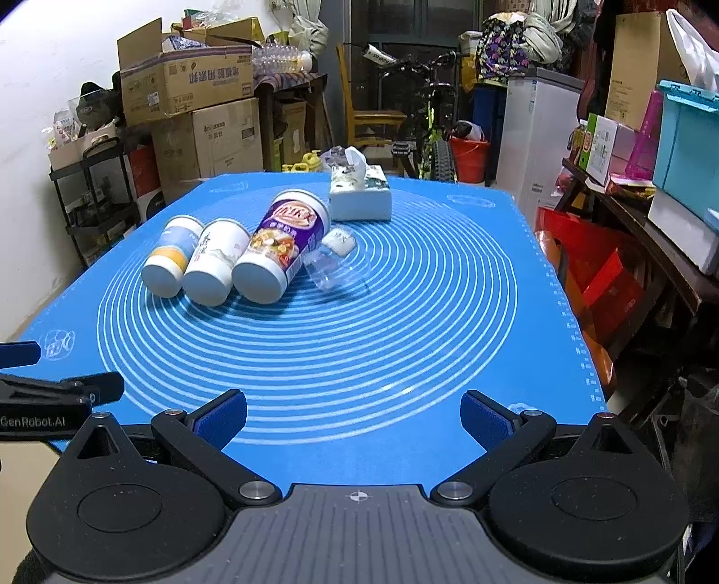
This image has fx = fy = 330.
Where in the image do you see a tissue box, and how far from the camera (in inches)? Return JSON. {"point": [360, 193], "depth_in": 17}
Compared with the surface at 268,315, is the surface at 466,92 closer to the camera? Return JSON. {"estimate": false}
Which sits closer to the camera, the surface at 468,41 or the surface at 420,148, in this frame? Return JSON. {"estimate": "surface at 420,148"}
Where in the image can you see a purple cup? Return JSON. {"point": [280, 251]}
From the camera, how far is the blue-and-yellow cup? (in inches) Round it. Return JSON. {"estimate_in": 12}
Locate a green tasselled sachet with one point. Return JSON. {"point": null}
